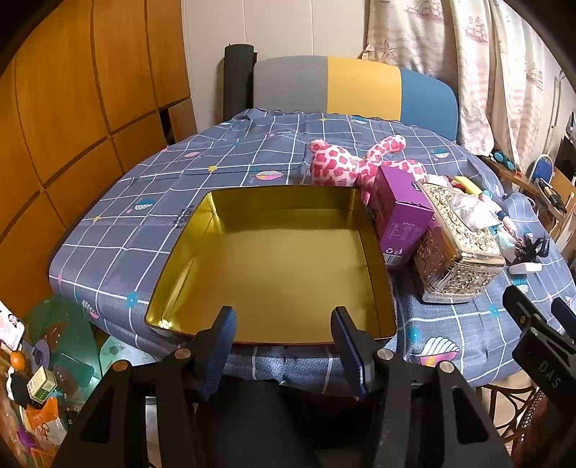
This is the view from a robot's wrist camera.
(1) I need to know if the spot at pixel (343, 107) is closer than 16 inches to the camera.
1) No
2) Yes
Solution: 1)
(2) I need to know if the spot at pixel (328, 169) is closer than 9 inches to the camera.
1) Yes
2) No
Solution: 2)
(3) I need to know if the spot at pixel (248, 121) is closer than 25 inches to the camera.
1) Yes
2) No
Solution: 2)
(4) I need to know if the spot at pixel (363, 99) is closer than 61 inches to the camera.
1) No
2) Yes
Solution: 2)
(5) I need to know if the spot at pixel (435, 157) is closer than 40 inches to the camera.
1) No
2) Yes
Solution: 2)
